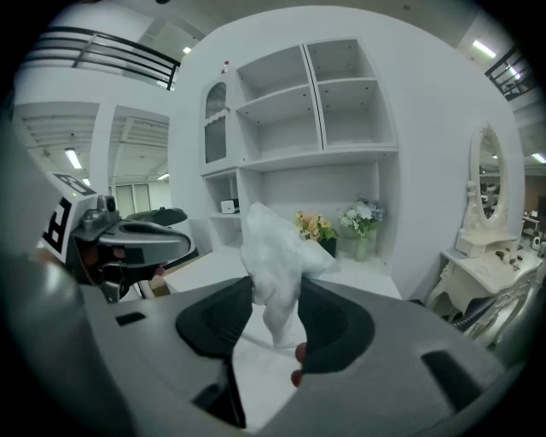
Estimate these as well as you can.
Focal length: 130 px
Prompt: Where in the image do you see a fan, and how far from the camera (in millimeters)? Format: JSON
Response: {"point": null, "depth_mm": null}

Prompt: How far does the wad lie from the point of view of this shot? I need it in millimeters. Format: JSON
Response: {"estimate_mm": 96}

